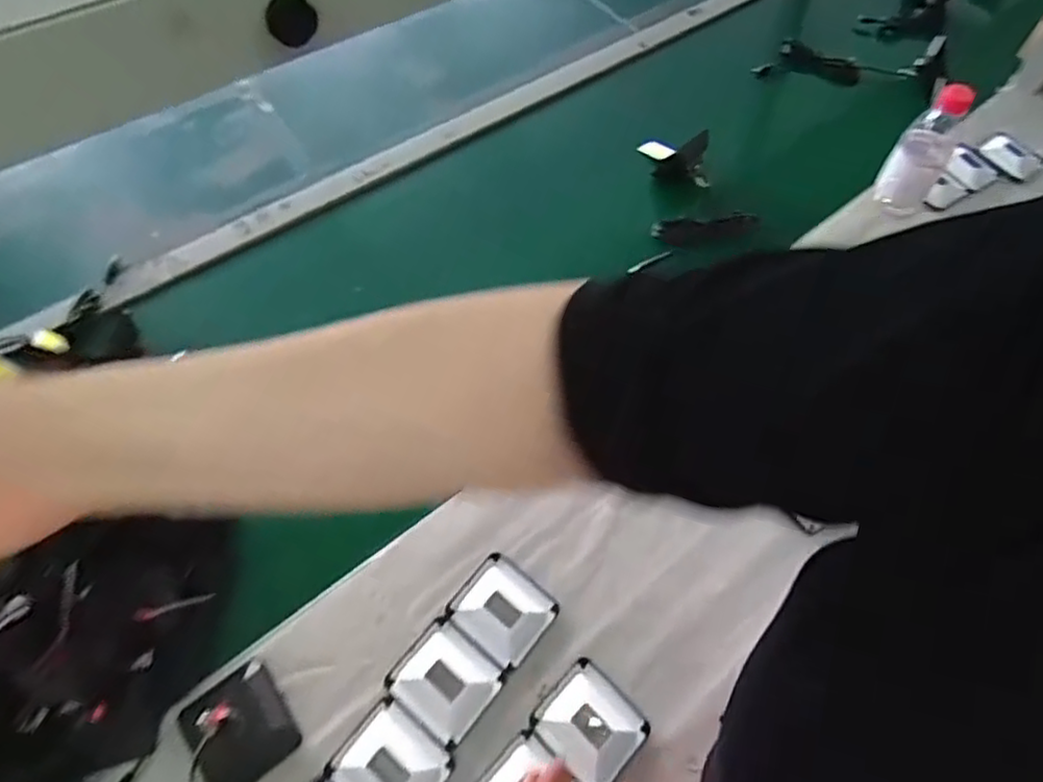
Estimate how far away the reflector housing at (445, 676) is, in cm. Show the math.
Edge pixels: (409, 651), (480, 716)
True span ≈ 7.9 cm
Span in pixels = √((480 − 409)² + (716 − 651)²) = 96 px
Focal length ≈ 680 px
Distance from the camera = focal length × true span / span in pixels = 680 × 7.9 / 96 = 56.0 cm
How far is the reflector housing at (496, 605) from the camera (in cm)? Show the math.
Edge pixels: (467, 581), (537, 642)
True span ≈ 8.0 cm
Span in pixels = √((537 − 467)² + (642 − 581)²) = 93 px
Distance from the camera = focal length × true span / span in pixels = 680 × 8.0 / 93 = 58.5 cm
